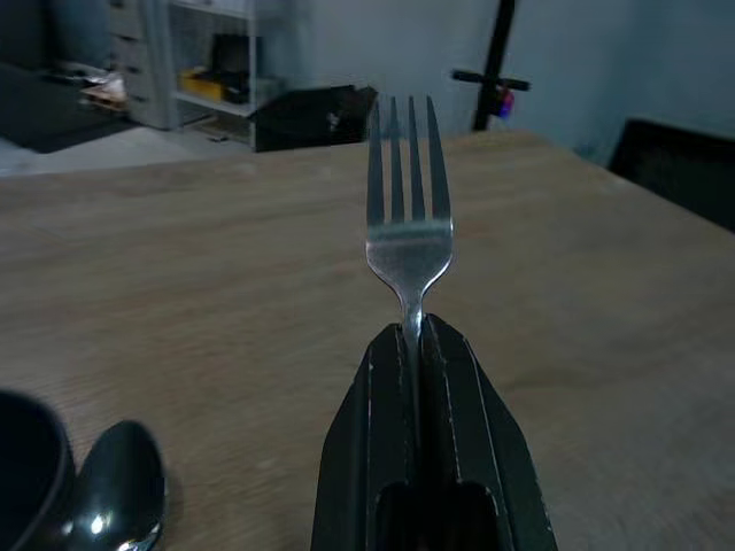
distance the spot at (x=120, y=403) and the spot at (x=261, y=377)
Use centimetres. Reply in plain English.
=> Best guess: 7.6 cm.
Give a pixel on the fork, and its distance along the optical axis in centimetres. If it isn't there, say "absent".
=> (x=407, y=237), 12.5 cm
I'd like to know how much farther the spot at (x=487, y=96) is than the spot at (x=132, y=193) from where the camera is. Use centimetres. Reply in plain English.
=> About 96.5 cm.
